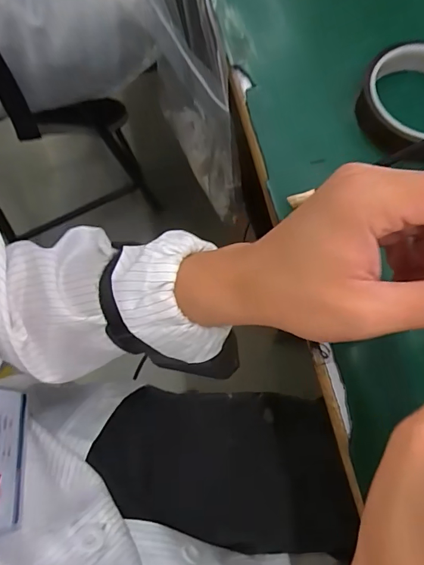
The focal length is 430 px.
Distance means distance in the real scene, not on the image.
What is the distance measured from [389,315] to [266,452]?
0.23 meters

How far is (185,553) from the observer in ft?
1.17

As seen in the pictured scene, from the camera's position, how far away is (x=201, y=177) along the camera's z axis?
2.204 ft

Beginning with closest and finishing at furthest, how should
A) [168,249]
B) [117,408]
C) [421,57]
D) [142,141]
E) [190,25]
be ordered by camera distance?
[168,249]
[421,57]
[117,408]
[190,25]
[142,141]

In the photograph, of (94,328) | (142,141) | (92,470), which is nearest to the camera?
(94,328)

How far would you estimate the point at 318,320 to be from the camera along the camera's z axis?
19.1cm

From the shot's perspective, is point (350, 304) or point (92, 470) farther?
point (92, 470)

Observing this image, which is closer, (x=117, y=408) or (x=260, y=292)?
(x=260, y=292)

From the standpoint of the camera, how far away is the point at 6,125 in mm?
989

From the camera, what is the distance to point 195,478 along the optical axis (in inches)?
14.72

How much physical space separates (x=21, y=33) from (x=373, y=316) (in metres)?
0.58

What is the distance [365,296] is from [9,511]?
0.29 metres

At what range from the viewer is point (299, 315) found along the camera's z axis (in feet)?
0.64

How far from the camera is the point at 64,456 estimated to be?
373 mm

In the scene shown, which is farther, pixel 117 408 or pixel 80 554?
pixel 117 408

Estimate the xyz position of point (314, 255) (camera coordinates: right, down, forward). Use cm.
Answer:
(4.6, -1.2, 18.8)

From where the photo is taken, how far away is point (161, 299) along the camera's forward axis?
0.24 meters

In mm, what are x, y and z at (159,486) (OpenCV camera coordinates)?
(-45, 180, 374)

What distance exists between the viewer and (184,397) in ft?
1.40

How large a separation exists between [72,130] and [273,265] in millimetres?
914

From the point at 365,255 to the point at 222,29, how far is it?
0.27 meters

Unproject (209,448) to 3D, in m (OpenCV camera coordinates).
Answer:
(-0.001, 0.149, 0.380)

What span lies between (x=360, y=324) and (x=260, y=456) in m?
0.23
